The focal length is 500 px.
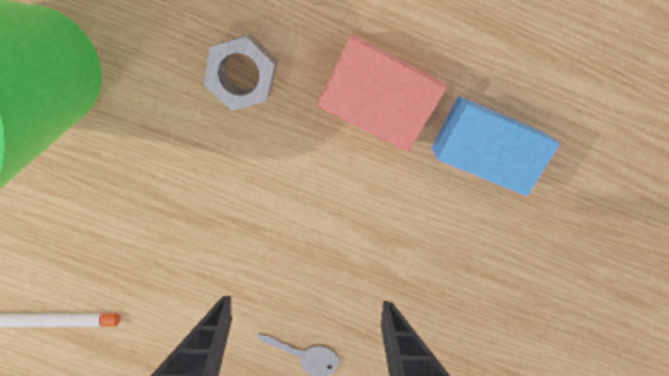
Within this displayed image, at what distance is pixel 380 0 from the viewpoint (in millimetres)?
250

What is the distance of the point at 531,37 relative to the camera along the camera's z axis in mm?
255

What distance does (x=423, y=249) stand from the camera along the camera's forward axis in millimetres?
300

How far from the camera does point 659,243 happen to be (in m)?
0.30

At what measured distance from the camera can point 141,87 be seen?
26.7cm

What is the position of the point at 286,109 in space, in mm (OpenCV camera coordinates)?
(-26, -42, 270)

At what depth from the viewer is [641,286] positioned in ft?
1.01

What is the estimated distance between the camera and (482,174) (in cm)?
25.9

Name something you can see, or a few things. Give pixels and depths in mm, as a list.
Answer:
- key [308,356]: 327 mm
- block [380,94]: 245 mm
- nut [223,82]: 254 mm
- pen [44,320]: 315 mm

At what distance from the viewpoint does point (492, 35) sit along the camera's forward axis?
0.26 metres
